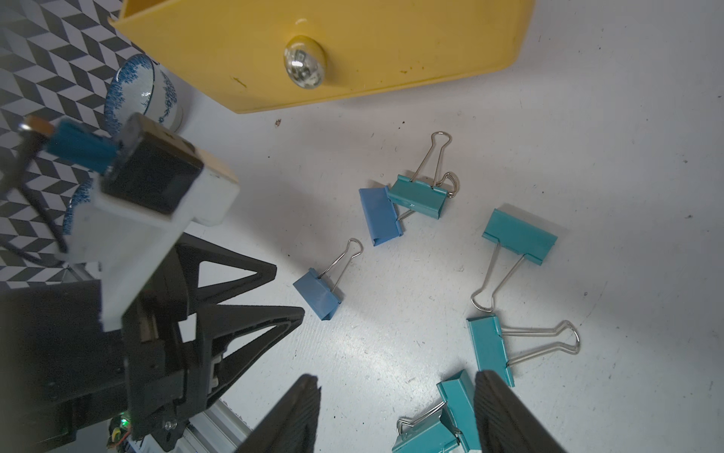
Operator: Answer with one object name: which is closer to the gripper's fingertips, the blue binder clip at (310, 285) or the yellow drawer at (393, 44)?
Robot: the yellow drawer
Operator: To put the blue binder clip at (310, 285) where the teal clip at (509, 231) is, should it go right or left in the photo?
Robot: right
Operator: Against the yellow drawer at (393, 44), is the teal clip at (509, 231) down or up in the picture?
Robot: down
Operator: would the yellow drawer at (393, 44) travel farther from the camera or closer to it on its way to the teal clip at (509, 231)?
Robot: farther
